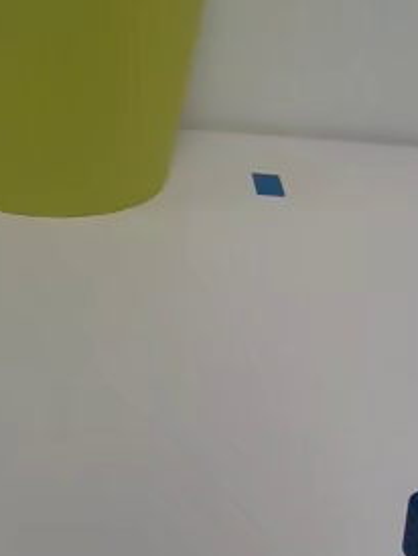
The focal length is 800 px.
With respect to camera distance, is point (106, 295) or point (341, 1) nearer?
point (106, 295)

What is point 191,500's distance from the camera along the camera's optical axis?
0.275 m

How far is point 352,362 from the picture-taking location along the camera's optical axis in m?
0.365

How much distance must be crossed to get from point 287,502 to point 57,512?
0.080 meters

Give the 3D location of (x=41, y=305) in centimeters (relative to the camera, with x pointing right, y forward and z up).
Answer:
(-7.9, 37.0, -1.3)

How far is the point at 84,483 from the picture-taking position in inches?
10.77

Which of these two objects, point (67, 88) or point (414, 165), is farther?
point (414, 165)

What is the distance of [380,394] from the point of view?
13.64 inches

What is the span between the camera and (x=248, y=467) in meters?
0.294

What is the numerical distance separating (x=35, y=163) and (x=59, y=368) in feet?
0.485

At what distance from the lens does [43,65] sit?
1.320 feet

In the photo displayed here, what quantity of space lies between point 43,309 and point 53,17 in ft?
0.477

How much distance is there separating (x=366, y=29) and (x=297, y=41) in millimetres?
49

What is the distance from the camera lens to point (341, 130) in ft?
2.059

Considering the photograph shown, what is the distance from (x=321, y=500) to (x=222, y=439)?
44 mm

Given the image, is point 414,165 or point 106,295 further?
point 414,165

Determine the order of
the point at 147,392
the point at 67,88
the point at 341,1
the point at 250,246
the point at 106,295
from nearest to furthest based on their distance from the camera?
the point at 147,392, the point at 106,295, the point at 67,88, the point at 250,246, the point at 341,1

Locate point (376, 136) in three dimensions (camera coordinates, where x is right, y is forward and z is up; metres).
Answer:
(0.127, 0.633, 0.108)

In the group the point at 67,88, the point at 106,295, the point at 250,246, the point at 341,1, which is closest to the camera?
the point at 106,295

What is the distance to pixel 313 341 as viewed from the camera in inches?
14.79

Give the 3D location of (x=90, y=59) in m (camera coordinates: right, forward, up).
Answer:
(-0.062, 0.408, 0.112)

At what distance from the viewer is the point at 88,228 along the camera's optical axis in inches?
17.54

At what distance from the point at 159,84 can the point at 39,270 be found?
12.9 centimetres
